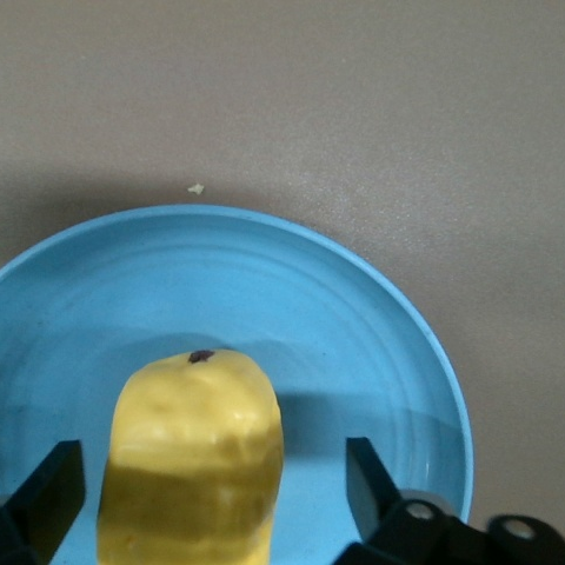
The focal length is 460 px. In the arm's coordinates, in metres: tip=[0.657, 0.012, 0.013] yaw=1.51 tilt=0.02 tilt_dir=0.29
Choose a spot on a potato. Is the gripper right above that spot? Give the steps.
Potato: pixel (193, 459)
Going straight down, the gripper lands at: (215, 450)
Error right in the picture ≈ -0.004 m
Error up in the picture ≈ 0.016 m
Picture right, in the arm's axes = (cos(yaw), sin(yaw)) = (cos(1.51), sin(1.51)) = (0.061, 0.998)
Picture up, in the arm's axes = (-sin(yaw), cos(yaw)) = (-0.998, 0.061)
Move = error right · picture right + error up · picture up = -0.004 · (0.061, 0.998) + 0.016 · (-0.998, 0.061) = (-0.016, -0.003) m
Target = tip + move = (0.657, 0.012) + (-0.016, -0.003) = (0.641, 0.009) m
Distance to move = √((-0.016)² + (-0.003)²) = 0.016 m
Lined up (within 0.02 m)? 0.016 < 0.02, so yes
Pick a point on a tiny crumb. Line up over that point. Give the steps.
Tiny crumb: pixel (197, 188)
Going straight down, the gripper lands at: (215, 450)
Error right in the picture ≈ -0.005 m
Error up in the picture ≈ 0.093 m
Picture right, in the arm's axes = (cos(yaw), sin(yaw)) = (cos(1.51), sin(1.51)) = (0.061, 0.998)
Picture up, in the arm's axes = (-sin(yaw), cos(yaw)) = (-0.998, 0.061)
Move = error right · picture right + error up · picture up = -0.005 · (0.061, 0.998) + 0.093 · (-0.998, 0.061) = (-0.093, 0.001) m
Target = tip + move = (0.657, 0.012) + (-0.093, 0.001) = (0.564, 0.013) m
Distance to move = √((-0.093)² + 0.001²) = 0.093 m
Lined up before moving (within 0.02 m)? 0.093 ≥ 0.02, so no
